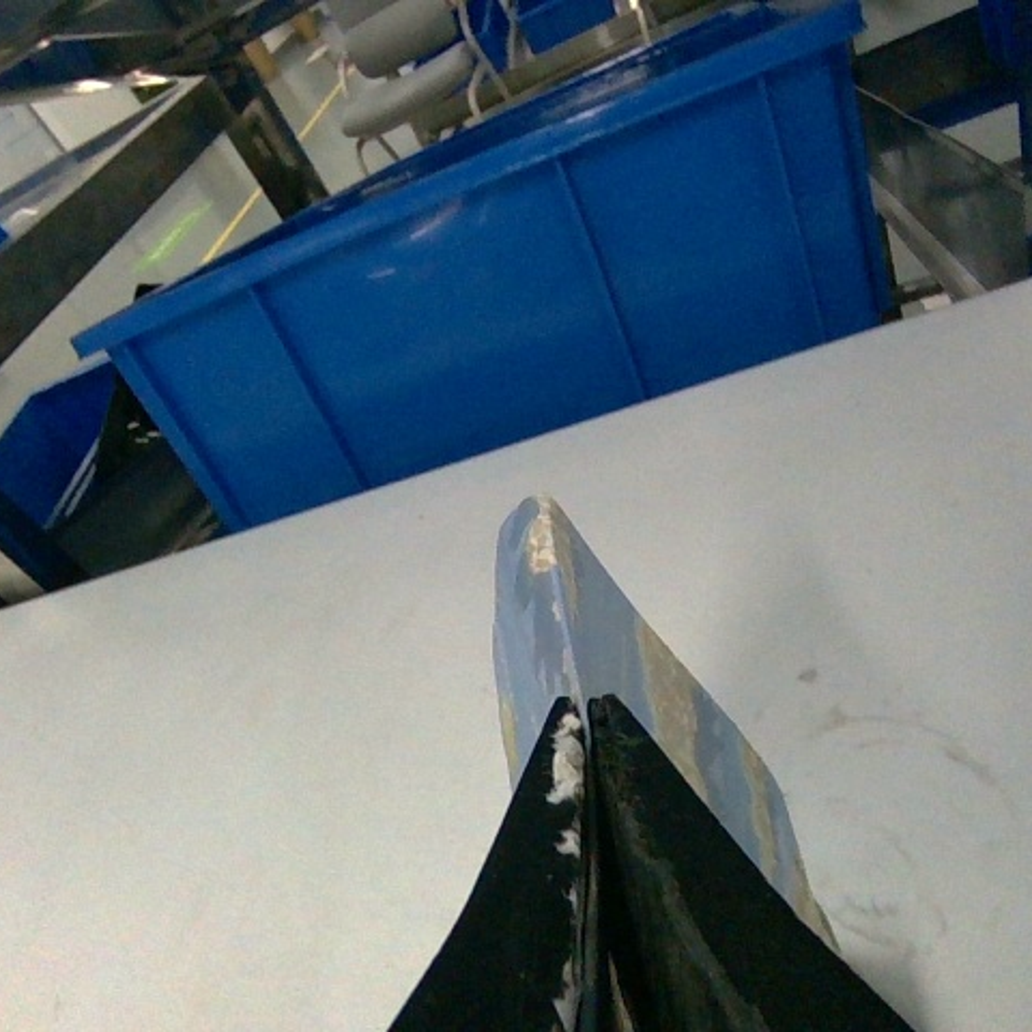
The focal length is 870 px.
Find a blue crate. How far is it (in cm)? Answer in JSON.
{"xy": [661, 226], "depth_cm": 44.2}
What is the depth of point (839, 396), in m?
0.379
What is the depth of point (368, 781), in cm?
33.8
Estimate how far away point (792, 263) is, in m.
0.445
